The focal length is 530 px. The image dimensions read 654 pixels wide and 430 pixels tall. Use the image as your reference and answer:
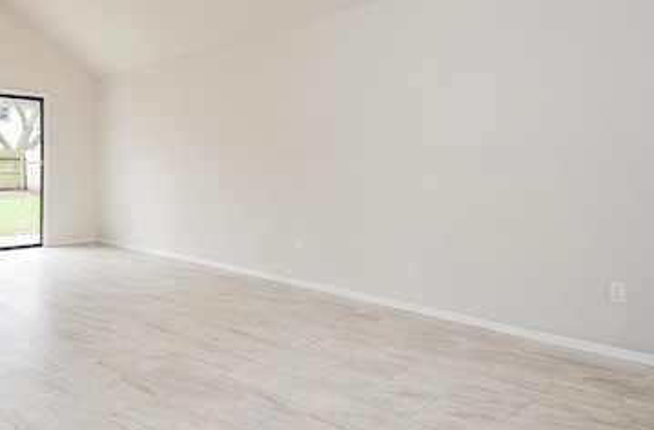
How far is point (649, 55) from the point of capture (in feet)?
11.1

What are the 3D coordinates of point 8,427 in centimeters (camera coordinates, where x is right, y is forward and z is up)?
(-144, 233, -95)

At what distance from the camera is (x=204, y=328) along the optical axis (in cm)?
388

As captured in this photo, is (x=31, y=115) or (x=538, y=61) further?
(x=31, y=115)

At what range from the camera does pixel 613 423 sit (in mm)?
2694

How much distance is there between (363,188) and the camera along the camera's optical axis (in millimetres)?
4742

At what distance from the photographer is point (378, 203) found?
15.3 ft

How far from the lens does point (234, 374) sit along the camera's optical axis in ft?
10.1

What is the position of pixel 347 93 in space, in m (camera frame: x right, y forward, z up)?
(0.17, 4.79, 1.11)

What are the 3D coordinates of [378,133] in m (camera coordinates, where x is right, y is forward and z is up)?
(0.42, 4.60, 0.71)

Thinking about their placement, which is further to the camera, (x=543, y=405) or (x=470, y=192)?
(x=470, y=192)

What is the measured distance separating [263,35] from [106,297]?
3034mm

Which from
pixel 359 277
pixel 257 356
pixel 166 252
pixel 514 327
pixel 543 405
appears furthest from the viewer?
pixel 166 252

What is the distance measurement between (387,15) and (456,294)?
7.72 feet

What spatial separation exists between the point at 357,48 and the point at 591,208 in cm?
227

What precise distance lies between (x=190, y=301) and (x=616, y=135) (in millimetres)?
3458

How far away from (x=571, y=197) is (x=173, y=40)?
4.63 meters

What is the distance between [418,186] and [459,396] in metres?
1.89

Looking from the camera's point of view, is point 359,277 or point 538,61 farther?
point 359,277

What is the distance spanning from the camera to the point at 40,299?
4.47 metres

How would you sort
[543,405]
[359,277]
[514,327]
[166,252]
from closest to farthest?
[543,405]
[514,327]
[359,277]
[166,252]

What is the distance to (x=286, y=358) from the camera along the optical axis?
3.37 metres

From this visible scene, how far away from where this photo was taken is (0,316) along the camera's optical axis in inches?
156
